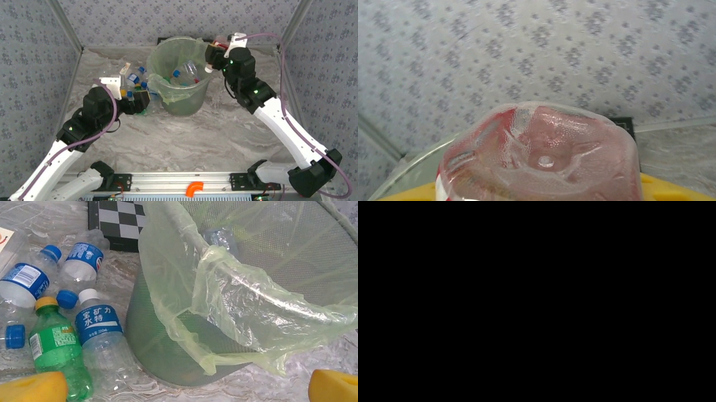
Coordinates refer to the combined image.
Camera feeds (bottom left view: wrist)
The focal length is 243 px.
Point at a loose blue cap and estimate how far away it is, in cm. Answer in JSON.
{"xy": [13, 337], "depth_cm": 31.5}
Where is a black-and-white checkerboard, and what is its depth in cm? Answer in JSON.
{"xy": [115, 213], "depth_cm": 52.5}
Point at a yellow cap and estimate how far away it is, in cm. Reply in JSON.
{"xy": [45, 303], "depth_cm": 35.1}
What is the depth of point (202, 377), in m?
0.34
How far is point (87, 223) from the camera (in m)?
0.53
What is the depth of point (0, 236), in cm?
36.7
